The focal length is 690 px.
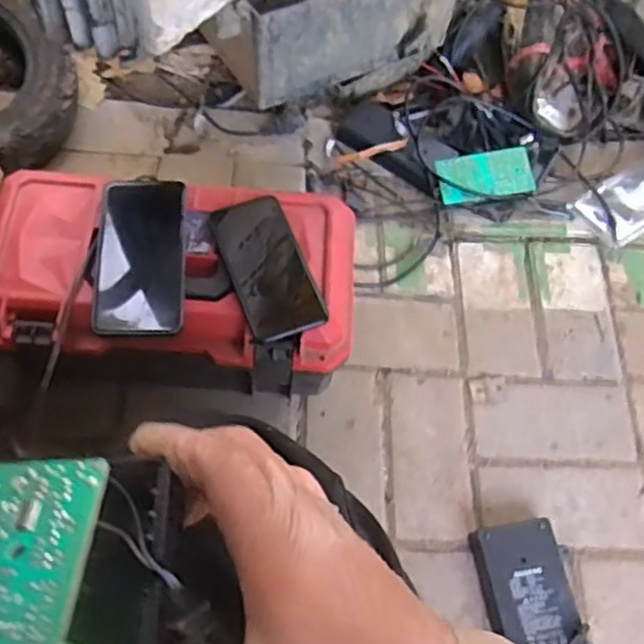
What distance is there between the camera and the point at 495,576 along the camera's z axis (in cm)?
70.3

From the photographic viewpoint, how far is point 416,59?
3.305ft

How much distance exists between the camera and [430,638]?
240 mm

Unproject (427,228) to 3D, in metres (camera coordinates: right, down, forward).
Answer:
(0.139, -0.124, 0.910)

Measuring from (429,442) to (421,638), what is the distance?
560 millimetres

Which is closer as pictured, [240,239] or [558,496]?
[558,496]

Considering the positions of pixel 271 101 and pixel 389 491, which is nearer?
pixel 389 491

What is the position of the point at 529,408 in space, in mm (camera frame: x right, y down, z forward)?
(244, 102, 813)

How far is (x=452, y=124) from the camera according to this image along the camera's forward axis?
3.191 feet

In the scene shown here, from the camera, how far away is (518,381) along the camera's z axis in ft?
2.705

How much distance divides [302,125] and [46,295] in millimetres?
480

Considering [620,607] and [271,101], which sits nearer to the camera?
[620,607]

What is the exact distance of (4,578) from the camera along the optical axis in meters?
0.219

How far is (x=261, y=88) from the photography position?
886mm

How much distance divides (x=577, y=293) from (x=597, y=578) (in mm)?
344

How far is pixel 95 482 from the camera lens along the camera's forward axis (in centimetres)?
24.0

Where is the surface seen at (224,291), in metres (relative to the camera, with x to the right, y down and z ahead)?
(-0.092, -0.029, 0.650)

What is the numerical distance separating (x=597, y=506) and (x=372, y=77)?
651mm

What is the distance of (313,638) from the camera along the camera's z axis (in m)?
0.221

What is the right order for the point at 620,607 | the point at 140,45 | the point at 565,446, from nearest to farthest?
the point at 140,45 < the point at 620,607 < the point at 565,446

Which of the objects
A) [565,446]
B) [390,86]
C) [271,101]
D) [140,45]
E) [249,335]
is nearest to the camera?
[140,45]

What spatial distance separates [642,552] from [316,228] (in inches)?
19.43

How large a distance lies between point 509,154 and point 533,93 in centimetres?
9.6
